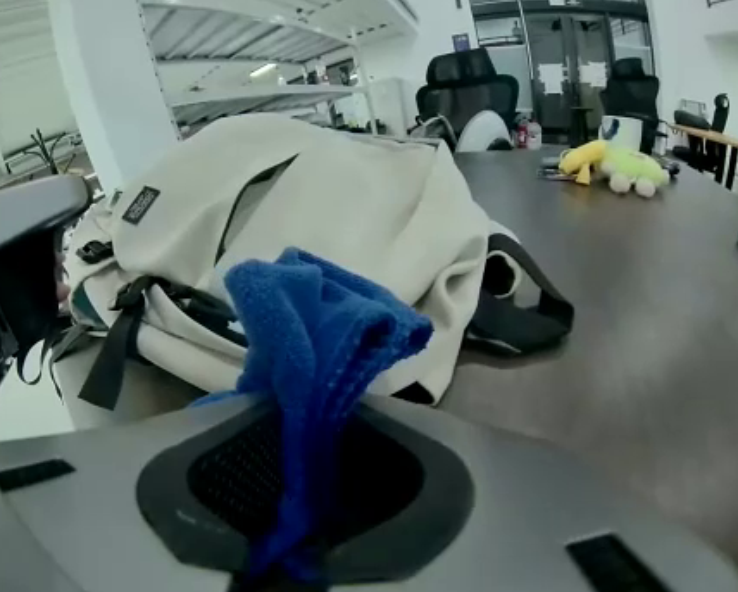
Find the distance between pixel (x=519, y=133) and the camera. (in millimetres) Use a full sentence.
The camera sees pixel (x=519, y=133) at a depth of 4176 mm.
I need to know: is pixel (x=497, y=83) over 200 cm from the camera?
no
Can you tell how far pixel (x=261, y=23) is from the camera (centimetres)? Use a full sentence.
Measured from the camera, pixel (x=261, y=23) is 84.7 cm away.
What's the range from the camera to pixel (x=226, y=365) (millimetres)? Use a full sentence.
Along the camera's viewing axis, pixel (x=226, y=365) is 136 mm out.
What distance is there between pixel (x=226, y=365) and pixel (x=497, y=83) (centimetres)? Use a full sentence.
A string stretched from pixel (x=226, y=365) to pixel (x=497, y=83) would measure 145.1 cm.
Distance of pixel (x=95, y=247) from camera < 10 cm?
no
